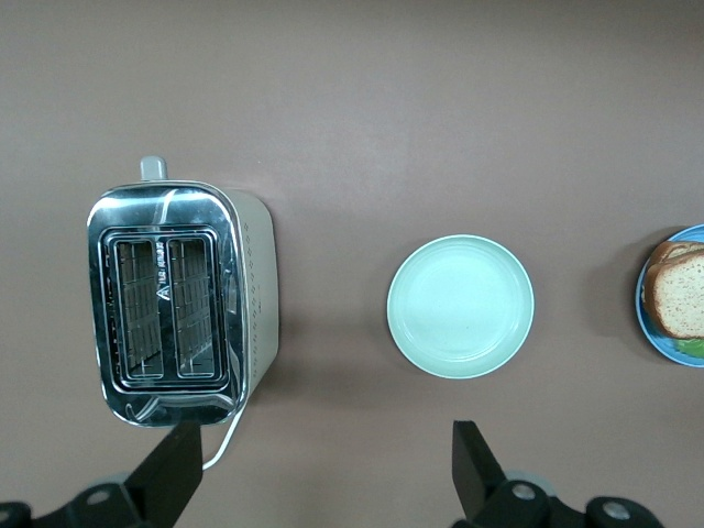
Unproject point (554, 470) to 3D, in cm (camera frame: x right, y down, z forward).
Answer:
(29.5, 29.8, 62.6)

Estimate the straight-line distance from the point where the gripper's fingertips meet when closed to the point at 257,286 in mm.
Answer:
326

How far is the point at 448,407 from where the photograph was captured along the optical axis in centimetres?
61.8

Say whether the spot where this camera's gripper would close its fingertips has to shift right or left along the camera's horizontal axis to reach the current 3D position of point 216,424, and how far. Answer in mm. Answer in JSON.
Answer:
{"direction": "left", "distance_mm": 133}

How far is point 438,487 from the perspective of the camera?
0.633 meters

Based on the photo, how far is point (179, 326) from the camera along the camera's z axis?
43.7cm

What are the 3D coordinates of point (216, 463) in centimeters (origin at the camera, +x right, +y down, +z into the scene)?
(-20.9, 29.1, 63.3)

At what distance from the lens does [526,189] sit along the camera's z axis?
0.581m

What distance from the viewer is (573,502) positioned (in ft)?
2.071

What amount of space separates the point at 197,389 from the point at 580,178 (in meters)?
0.547

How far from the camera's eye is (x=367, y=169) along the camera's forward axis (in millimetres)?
582

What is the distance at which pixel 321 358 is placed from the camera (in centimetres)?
61.2

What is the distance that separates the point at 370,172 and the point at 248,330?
27.9 centimetres

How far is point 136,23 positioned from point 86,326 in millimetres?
425

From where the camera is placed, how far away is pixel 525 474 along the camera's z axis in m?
0.628

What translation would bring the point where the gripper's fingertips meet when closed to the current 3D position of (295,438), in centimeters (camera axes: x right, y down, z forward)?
(-7.9, 18.8, 46.3)

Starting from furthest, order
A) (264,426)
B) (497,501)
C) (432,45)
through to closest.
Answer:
(264,426) > (432,45) > (497,501)

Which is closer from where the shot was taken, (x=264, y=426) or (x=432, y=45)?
(x=432, y=45)

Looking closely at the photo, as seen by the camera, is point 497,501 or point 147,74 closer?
point 497,501

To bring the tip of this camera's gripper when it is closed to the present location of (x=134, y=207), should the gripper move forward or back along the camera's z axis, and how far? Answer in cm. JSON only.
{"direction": "forward", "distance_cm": 24.2}

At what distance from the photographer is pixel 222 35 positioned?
564mm

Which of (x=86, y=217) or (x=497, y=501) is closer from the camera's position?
(x=497, y=501)

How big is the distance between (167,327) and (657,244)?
0.634 meters

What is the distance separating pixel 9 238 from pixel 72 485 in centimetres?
38.0

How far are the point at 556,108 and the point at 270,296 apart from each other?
1.489ft

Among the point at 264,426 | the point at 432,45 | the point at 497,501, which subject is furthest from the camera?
the point at 264,426

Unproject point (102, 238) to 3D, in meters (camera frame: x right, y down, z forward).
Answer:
(-0.246, -0.030, 0.412)
